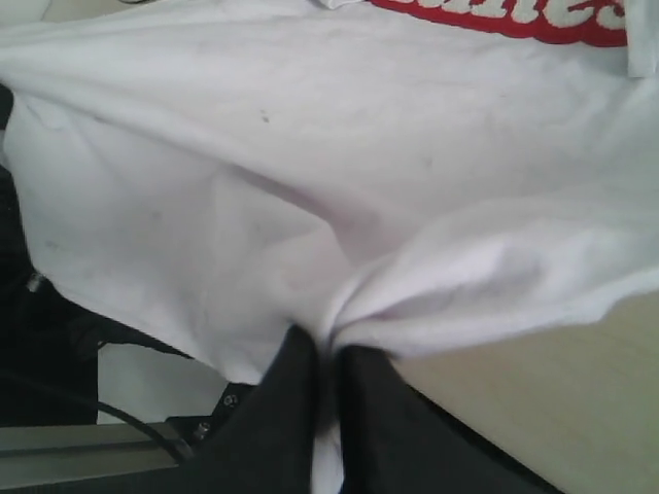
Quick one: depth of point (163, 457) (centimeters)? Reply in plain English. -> Seen from the camera, point (163, 457) lies at a depth of 27 centimeters.
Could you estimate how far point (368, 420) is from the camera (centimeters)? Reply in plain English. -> Looking through the camera, point (368, 420) is about 8 centimeters away.
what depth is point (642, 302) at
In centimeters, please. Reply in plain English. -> In this image, the depth of point (642, 302) is roughly 29 centimeters.
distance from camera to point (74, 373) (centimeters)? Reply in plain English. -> From where the picture was taken, point (74, 373) is about 52 centimeters away.
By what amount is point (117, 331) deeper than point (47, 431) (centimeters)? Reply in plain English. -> Relative to point (47, 431), point (117, 331) is further back by 27 centimeters.
